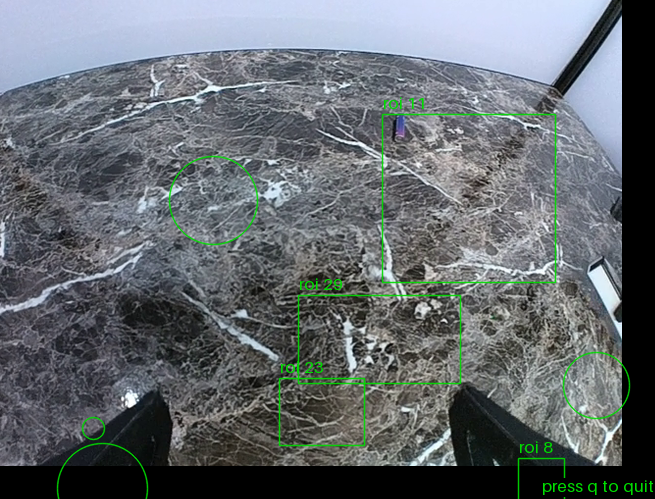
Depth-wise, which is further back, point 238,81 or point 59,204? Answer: point 238,81
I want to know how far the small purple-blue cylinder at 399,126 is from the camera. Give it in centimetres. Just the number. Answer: 36.1
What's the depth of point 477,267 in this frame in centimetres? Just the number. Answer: 29.4
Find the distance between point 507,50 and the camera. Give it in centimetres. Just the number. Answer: 52.7
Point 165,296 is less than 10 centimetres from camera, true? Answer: Nope
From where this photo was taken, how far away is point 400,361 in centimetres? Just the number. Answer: 23.7
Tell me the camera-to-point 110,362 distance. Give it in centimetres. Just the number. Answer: 19.7
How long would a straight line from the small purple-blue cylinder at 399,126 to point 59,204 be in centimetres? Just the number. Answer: 36.2
